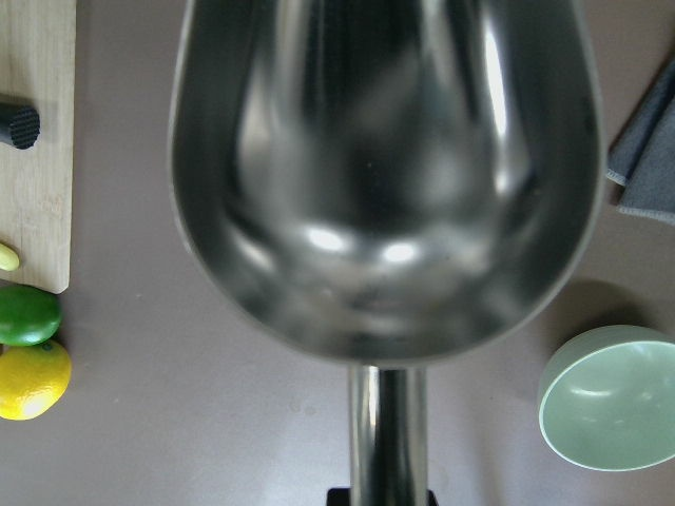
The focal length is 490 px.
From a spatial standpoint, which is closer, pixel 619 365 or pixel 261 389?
pixel 619 365

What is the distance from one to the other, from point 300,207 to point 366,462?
0.051 metres

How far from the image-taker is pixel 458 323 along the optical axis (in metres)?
0.101

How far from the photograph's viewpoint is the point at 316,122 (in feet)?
0.345

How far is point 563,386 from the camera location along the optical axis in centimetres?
42.8

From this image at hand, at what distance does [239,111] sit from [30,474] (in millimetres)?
632

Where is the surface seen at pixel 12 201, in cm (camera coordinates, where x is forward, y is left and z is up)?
(39.6, 26.6, 4.0)

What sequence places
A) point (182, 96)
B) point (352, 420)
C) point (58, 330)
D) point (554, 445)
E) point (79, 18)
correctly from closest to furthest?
point (352, 420)
point (182, 96)
point (79, 18)
point (554, 445)
point (58, 330)

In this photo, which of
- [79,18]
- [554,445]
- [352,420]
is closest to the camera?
[352,420]

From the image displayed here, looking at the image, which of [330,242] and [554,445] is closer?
[330,242]

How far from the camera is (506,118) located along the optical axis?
109 millimetres

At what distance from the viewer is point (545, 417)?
0.403 m

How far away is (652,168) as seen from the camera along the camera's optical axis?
34.9 centimetres

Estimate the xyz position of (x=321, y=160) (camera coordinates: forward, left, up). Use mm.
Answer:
(105, 4, 19)

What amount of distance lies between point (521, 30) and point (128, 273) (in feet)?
1.312

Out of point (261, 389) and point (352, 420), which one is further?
point (261, 389)

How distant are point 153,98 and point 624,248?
38.4 cm

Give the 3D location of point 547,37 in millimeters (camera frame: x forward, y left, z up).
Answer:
(137, -59, 60)

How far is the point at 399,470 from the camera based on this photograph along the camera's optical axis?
0.262 ft

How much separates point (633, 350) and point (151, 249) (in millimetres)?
422

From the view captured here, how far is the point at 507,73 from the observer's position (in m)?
0.111

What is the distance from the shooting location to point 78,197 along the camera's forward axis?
40.7 cm
